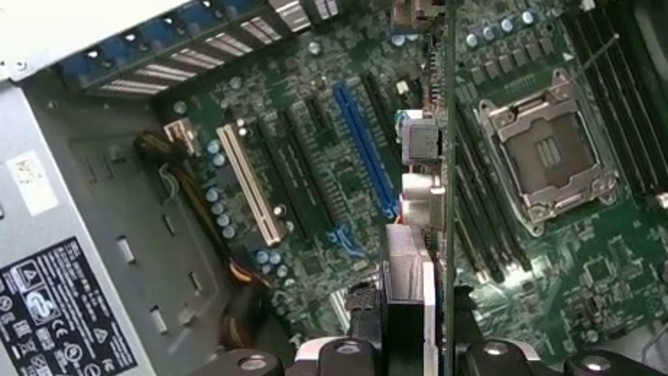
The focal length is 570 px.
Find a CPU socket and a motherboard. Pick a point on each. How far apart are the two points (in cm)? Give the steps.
CPU socket: pixel (554, 167), depth: about 39.5 cm
Motherboard: pixel (579, 249), depth: about 40.1 cm
Difference in the image plane: about 6.2 cm
Depth difference = 40.1 - 39.5 = 0.6 cm
Distance = sqrt(difference in the image plane^2 + depth difference^2) = sqrt(6.2^2 + 0.6^2) = 6.2 cm
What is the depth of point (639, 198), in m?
0.40
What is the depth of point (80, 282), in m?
0.25
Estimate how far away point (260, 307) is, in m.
0.36
